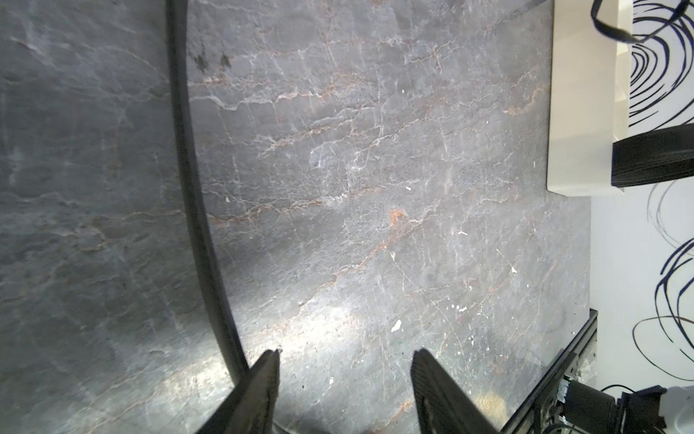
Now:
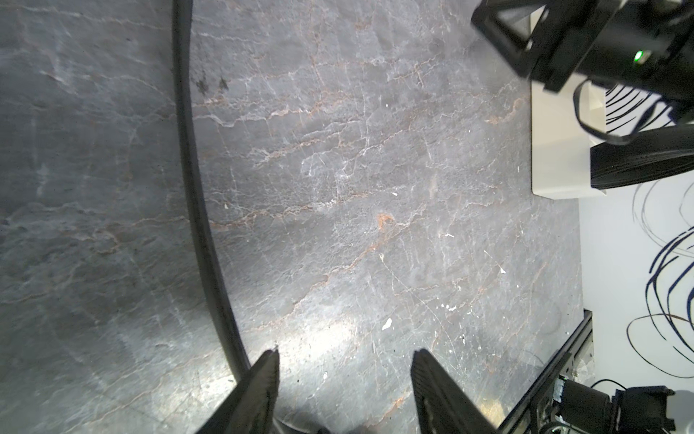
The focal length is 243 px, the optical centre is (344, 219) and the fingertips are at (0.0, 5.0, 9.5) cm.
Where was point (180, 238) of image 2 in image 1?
[176, 235]
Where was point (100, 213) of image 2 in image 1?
[84, 206]
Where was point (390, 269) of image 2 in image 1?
[401, 269]
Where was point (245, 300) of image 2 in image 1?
[247, 302]
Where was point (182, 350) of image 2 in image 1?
[179, 357]
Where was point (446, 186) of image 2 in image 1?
[461, 180]
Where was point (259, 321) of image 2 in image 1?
[262, 324]
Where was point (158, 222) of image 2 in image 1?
[151, 217]
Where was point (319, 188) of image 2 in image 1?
[329, 181]
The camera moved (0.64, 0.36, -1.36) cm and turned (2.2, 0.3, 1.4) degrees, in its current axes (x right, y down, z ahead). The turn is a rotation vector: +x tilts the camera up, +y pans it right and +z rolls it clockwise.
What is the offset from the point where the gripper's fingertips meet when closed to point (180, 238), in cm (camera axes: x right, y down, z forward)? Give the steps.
Match in image 1: (176, 235)
Lens distortion: small
With the camera's turn undone = (176, 235) rotated by (-2.2, -0.3, -1.4) degrees = (174, 249)
Parallax in y = 249 − 238 = 11 px
Pixels from centre = 249 − 219 = 30 px
Depth = (focal length × move down − pixels from centre × move ahead) ÷ parallax = (243 × 0.36 − 30 × (-1.36)) ÷ 11 = (87.48 − (-40.8)) ÷ 11 = 128.28 ÷ 11 = 11.7 cm
Right of the camera = (x − centre x) × depth ÷ focal length = (180 − 344) × 11.7 ÷ 243 = -7.9 cm
Down from the camera = (y − centre y) × depth ÷ focal length = (238 − 219) × 11.7 ÷ 243 = 0.9 cm
Offset = (right, down, depth) − fingertips = (-7.9, 0.9, 11.7) − (0.0, 5.0, 9.5) = (-7.9, -4.1, 2.2) cm
Would closing now pinch that exact spot? no
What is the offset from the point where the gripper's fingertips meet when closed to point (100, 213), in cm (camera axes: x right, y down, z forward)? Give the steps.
Match in image 1: (84, 206)
Lens distortion: small
With the camera's turn undone = (84, 206) rotated by (-2.2, -0.3, -1.4) degrees = (81, 222)
Parallax in x = 81 − 100 = -19 px
Pixels from centre = 81 − 344 = -263 px
Depth = (focal length × move right − pixels from centre × move ahead) ÷ parallax = (243 × 0.64 − (-263) × (-1.36)) ÷ (-19) = (155.52 − 357.68) ÷ (-19) = -202.16 ÷ (-19) = 10.6 cm
Right of the camera = (x − centre x) × depth ÷ focal length = (100 − 344) × 10.6 ÷ 243 = -10.6 cm
Down from the camera = (y − centre y) × depth ÷ focal length = (213 − 219) × 10.6 ÷ 243 = -0.3 cm
Offset = (right, down, depth) − fingertips = (-10.6, -0.3, 10.6) − (0.0, 5.0, 9.5) = (-10.6, -5.3, 1.1) cm
Would closing now pinch that exact spot? no
